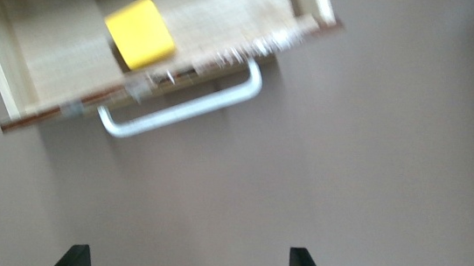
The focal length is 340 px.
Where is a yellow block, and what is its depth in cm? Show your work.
Position in the image: (138, 30)
Edges: (126, 6), (154, 62)
Size in the image = sqrt((154 - 126)**2 + (62 - 6)**2) = 63 px
Real size ~ 5.8 cm
Distance from the camera = focal length * real size / size in the image = 340 * 5.8 / 63 = 31.3 cm
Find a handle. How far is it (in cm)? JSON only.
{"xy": [229, 96], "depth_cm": 33.9}
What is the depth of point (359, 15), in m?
0.494
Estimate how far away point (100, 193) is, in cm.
50.0
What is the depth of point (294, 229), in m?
0.512
